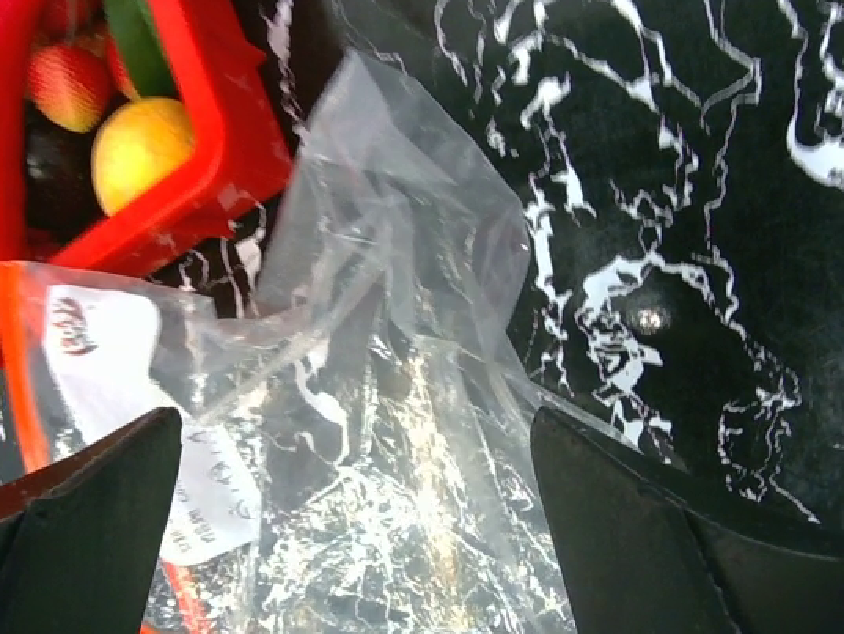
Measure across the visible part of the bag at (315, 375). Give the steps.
Real size ≈ 19.6 cm
Edges: (39, 412), (513, 349)
Size in the image = √((513 - 39)² + (412 - 349)²) = 478 px
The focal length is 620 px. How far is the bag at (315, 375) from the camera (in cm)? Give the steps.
Depth = focal length × real size / size in the image = 620 × 19.6 / 478 = 25.4 cm
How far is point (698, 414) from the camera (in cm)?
22.6
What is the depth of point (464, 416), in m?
0.261
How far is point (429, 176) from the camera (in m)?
0.259
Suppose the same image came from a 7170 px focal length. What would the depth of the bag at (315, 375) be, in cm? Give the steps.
Depth = focal length × real size / size in the image = 7170 × 19.6 / 478 = 294.0 cm
